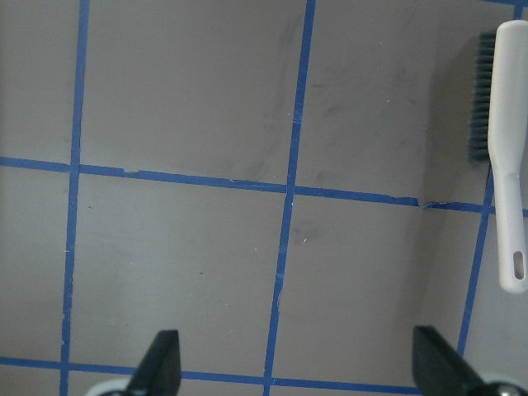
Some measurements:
- Find the left/right offset of the handle at pixel (x=508, y=206) relative to the tips of the gripper.
A. 233 millimetres to the left
B. 233 millimetres to the right
- B. 233 millimetres to the right
- The handle at pixel (x=508, y=206) — how far ahead of the fingertips along the approach axis?
A. 27 millimetres
B. 114 millimetres
C. 235 millimetres
D. 55 millimetres
- C. 235 millimetres
